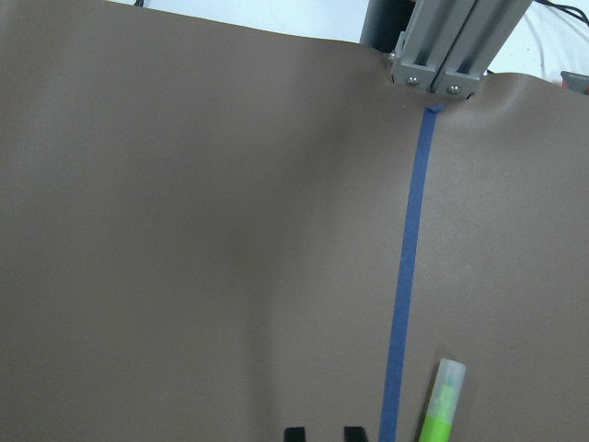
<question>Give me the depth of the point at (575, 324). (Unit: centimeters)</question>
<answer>Roughly 28.4 cm.</answer>
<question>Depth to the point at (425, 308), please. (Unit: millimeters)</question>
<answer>Roughly 283 mm.</answer>
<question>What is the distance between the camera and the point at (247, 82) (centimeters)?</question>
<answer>Roughly 33.8 cm.</answer>
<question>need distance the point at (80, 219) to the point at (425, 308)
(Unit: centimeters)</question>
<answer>Roughly 24.2 cm.</answer>
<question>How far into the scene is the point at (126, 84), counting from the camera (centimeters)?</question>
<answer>Roughly 33.3 cm.</answer>
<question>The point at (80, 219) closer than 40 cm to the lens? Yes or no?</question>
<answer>Yes.</answer>
